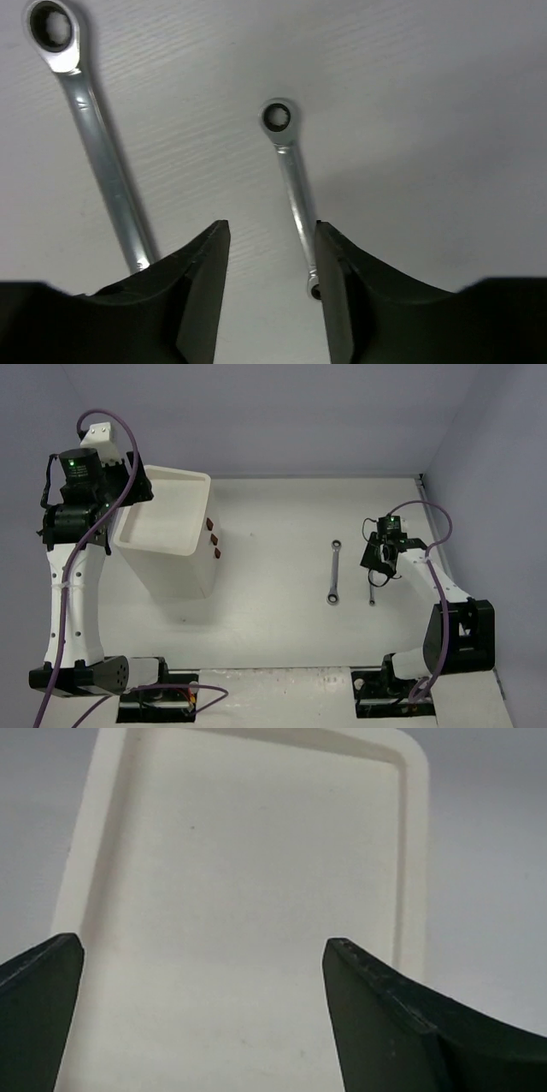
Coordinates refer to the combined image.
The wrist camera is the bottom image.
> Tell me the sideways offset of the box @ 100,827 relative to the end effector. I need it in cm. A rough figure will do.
left: 6 cm
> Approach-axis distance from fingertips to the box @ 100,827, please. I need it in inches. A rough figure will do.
4 in
